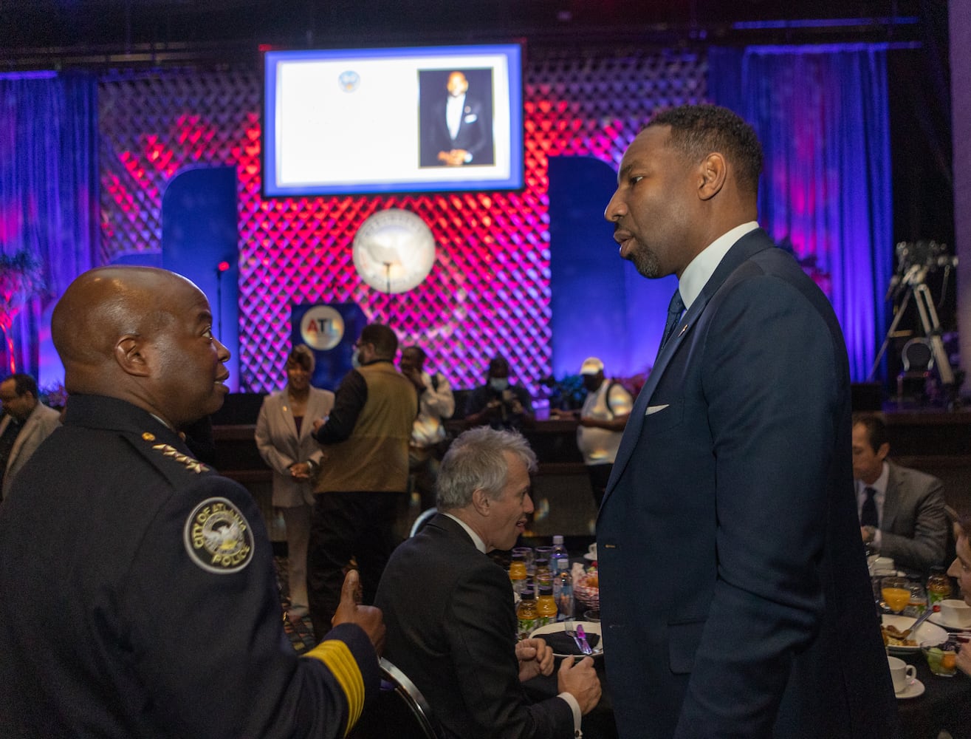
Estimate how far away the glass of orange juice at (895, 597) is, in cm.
161.8
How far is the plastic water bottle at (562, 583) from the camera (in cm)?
172.7
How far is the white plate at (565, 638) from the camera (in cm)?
159.0
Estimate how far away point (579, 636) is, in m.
1.504
